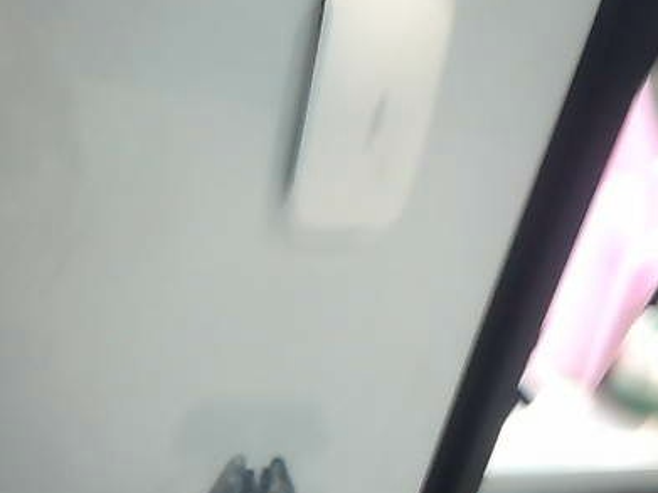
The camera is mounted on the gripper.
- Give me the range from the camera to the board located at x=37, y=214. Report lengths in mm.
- 385 mm
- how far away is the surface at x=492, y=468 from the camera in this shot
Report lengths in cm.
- 61.1 cm
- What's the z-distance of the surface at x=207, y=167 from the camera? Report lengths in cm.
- 40.0 cm
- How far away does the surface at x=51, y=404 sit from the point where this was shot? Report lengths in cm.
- 44.9 cm
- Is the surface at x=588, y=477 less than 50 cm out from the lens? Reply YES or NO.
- NO
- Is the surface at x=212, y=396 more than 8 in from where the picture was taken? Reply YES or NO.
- YES
